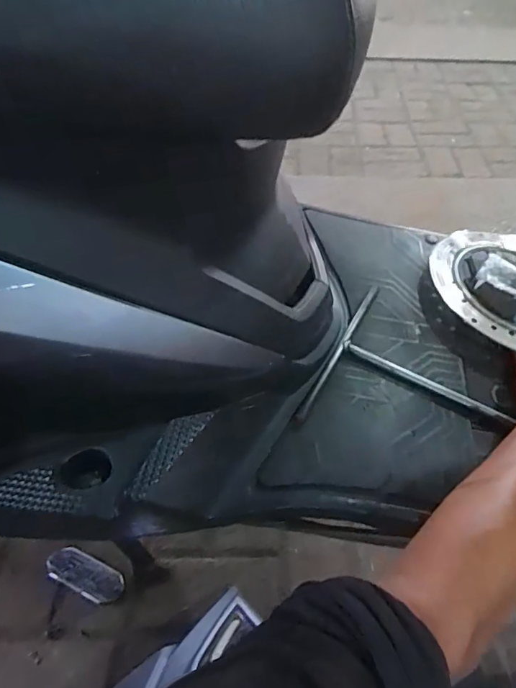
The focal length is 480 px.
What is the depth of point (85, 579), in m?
0.721
